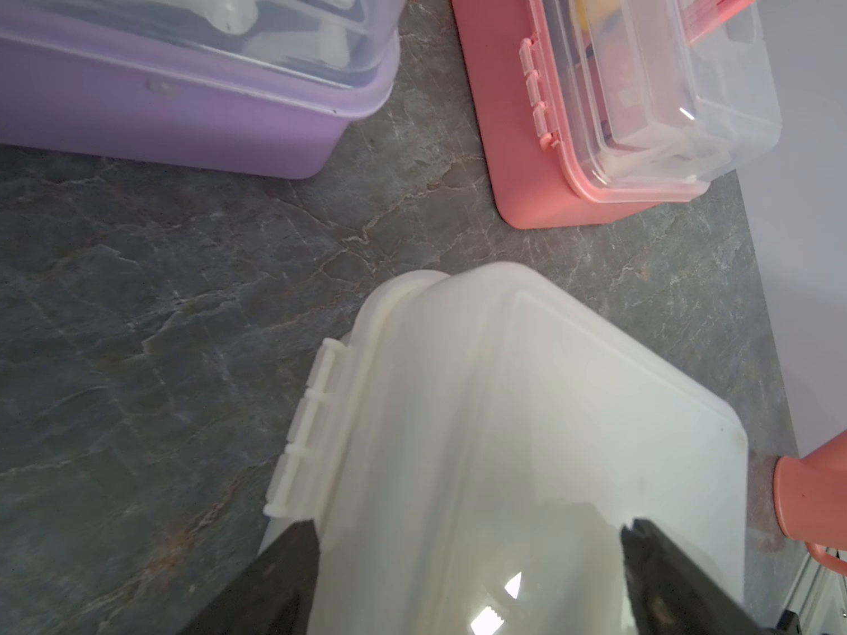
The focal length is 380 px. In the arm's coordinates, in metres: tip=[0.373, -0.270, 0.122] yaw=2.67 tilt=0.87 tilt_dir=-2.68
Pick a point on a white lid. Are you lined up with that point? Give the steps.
White lid: at (321, 40)
Where the gripper would land if lowered vertically: (335, 480)
Gap right in the image ≈ -0.038 m
Gap up in the image ≈ 0.137 m
Image right, in the arm's axes = (cos(yaw), sin(yaw)) = (cos(2.67), sin(2.67)) = (-0.891, 0.454)
Image up, in the arm's axes = (-sin(yaw), cos(yaw)) = (-0.454, -0.891)
Move = gap right × image right + gap up × image up = -0.038 × (-0.891, 0.454) + 0.137 × (-0.454, -0.891) = (-0.028, -0.139) m
Target = tip + move = (0.373, -0.270) + (-0.028, -0.139) = (0.345, -0.409) m
Distance to move = √((-0.028)² + (-0.139)²) = 0.142 m
Lined up (within 0.02 m)? 0.142 ≥ 0.02, so no
